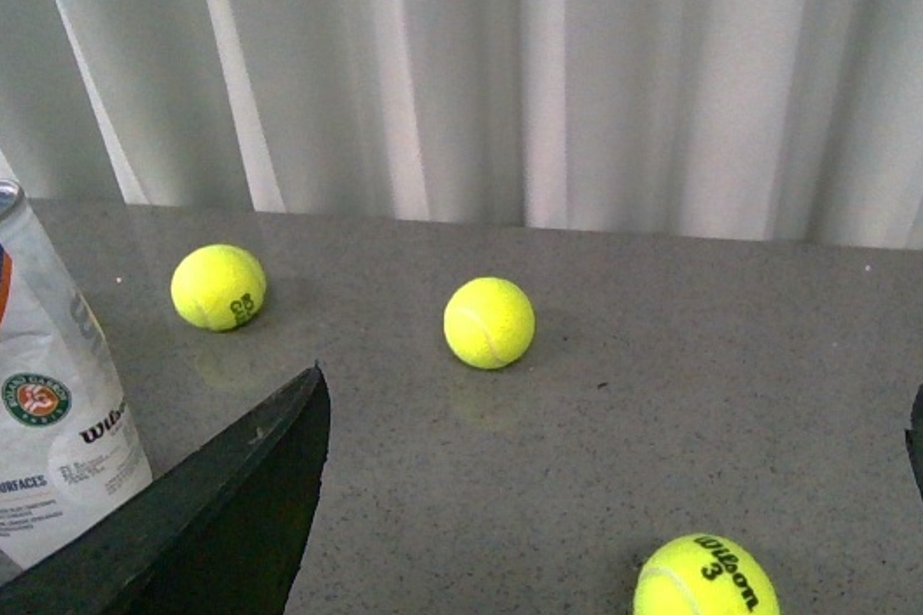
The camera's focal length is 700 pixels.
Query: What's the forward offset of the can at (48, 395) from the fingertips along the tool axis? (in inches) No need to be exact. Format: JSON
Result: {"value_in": 6}
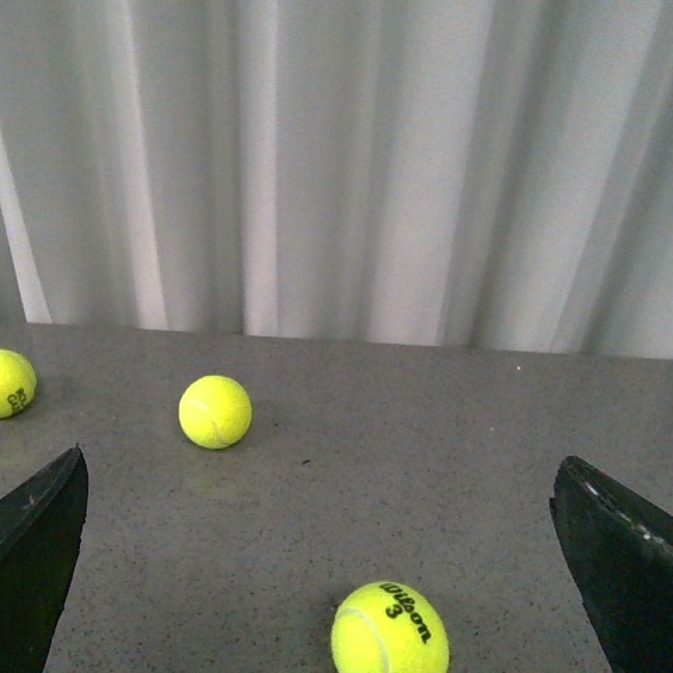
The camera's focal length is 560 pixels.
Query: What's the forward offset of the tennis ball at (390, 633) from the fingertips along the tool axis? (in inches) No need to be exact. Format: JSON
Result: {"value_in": 4}
